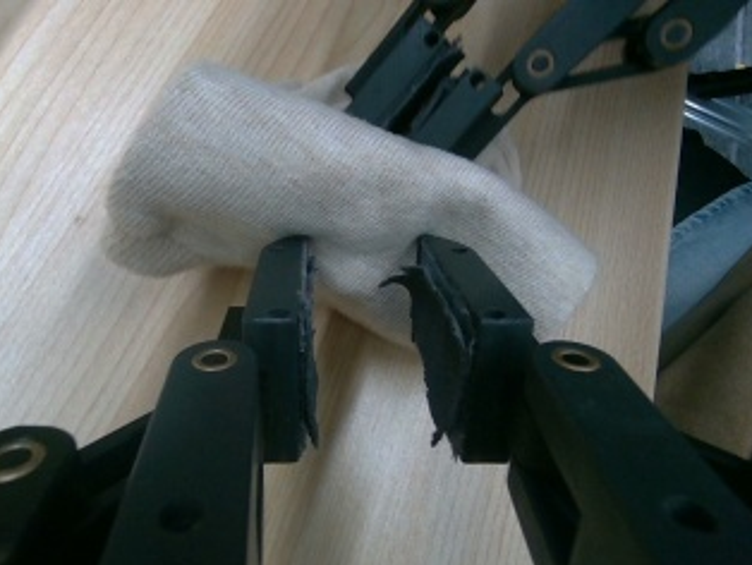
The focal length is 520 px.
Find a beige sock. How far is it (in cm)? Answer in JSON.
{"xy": [346, 209], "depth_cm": 9.0}
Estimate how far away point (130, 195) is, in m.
0.095
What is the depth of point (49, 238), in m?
0.125
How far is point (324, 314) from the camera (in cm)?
13.1
